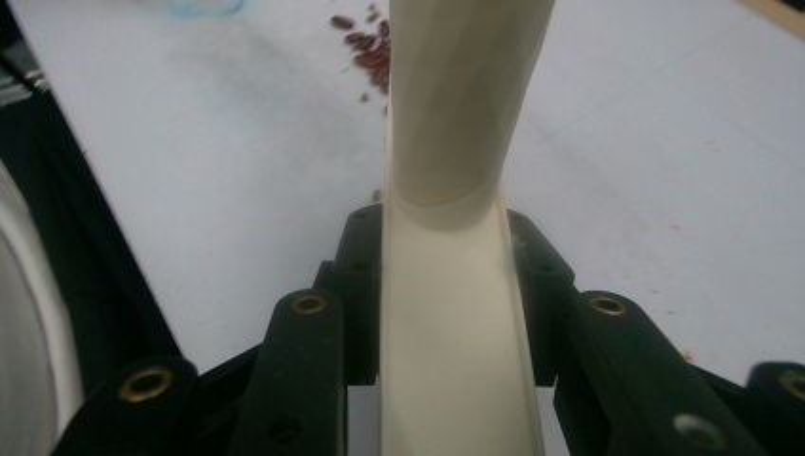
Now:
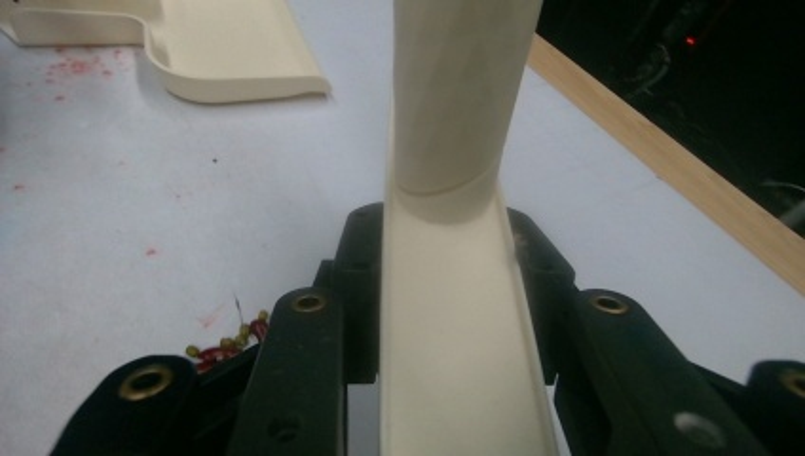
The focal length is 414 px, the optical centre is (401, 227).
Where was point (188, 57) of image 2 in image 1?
out of view
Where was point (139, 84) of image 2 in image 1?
out of view
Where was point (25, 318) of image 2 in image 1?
[287, 29]
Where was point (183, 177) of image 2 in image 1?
out of view
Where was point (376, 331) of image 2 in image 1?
on the gripper
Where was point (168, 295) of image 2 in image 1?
[354, 18]
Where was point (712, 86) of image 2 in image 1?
out of view
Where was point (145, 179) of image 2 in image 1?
out of view
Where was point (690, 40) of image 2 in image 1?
out of view
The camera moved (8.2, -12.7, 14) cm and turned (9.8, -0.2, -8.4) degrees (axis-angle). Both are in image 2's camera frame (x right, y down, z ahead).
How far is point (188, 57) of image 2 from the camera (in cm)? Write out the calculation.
In image 1: out of view, so can't triangulate
Depth ≈ 27.2 cm
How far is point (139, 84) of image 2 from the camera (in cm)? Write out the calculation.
In image 1: out of view, so can't triangulate
Depth ≈ 24.9 cm
